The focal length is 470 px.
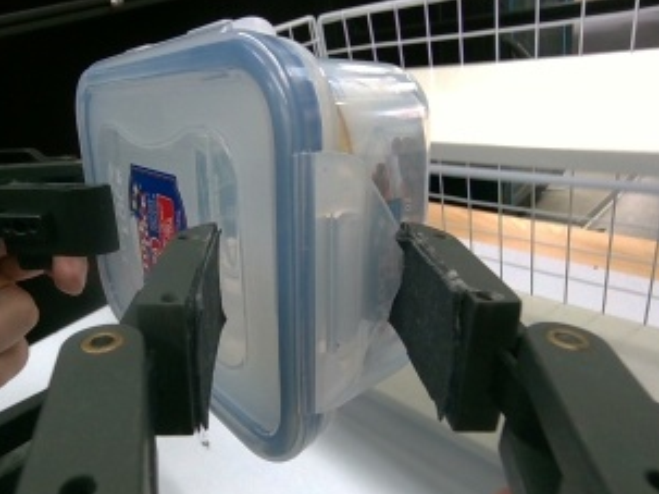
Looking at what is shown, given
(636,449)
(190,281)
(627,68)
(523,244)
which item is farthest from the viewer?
(523,244)

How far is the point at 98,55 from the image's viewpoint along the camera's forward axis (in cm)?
103.2

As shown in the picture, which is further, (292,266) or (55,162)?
(55,162)

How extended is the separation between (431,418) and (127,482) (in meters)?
0.308

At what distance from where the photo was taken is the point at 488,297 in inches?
3.05

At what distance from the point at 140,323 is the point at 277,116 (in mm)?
42

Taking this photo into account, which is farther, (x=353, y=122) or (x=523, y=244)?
(x=523, y=244)

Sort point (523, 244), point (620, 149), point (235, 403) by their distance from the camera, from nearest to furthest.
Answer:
point (235, 403) < point (620, 149) < point (523, 244)

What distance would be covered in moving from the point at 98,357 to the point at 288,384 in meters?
0.045

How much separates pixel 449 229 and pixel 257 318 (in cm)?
48.6

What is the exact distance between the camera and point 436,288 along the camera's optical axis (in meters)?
0.085

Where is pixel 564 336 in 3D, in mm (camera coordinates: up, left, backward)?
(-13, -35, -74)

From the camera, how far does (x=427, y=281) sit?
0.293 ft

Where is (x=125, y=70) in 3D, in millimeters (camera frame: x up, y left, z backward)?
(53, 62, -137)

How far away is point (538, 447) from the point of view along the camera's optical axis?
2.76 inches

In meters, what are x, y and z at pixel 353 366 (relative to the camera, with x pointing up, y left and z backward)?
(-0.026, -0.005, -0.104)

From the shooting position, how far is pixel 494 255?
1.619 feet

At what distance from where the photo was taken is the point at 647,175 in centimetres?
16.5

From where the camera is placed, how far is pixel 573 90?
9.97 inches

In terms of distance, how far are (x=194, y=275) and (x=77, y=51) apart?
3.797 ft

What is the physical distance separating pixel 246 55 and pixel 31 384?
0.476 metres

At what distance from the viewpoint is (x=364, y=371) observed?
10.9cm
